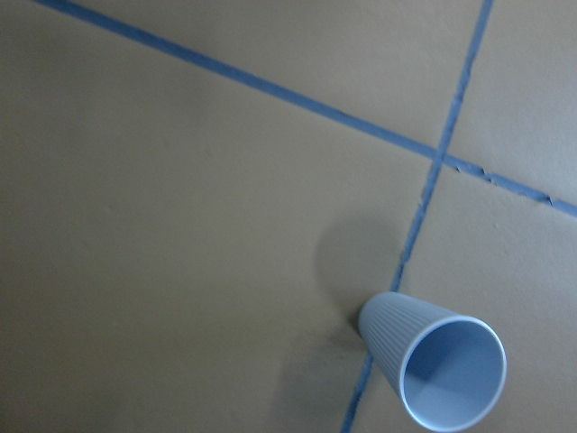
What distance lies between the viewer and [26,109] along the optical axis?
12.49 inches

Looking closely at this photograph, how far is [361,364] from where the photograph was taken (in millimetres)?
394

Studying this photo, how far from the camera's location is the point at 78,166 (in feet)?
1.08

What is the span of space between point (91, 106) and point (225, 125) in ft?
0.34

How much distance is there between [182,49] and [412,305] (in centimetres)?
27.6

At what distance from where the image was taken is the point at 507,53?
1.280 feet

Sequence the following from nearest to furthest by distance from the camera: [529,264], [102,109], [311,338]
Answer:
[102,109] → [311,338] → [529,264]

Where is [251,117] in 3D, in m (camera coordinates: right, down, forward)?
(-0.032, -0.085, 0.351)

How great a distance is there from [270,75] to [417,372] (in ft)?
0.92

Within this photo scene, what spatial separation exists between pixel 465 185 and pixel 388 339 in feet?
0.56

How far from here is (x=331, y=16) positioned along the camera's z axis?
0.35 meters

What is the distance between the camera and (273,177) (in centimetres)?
35.9

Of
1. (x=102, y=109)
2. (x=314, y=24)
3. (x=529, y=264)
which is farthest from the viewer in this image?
(x=529, y=264)

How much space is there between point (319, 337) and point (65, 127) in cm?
27.5

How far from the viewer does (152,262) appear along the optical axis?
347 millimetres

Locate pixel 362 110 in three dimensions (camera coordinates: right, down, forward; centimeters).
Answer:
(6.5, -9.5, 36.9)

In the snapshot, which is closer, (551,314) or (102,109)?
(102,109)

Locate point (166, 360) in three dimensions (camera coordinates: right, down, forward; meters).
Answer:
(-0.105, 0.121, 0.358)

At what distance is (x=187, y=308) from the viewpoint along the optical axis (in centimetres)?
35.7

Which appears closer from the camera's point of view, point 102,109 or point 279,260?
point 102,109

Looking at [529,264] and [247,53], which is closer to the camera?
[247,53]

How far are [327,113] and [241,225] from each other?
0.402 ft

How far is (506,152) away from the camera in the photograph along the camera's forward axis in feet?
1.31
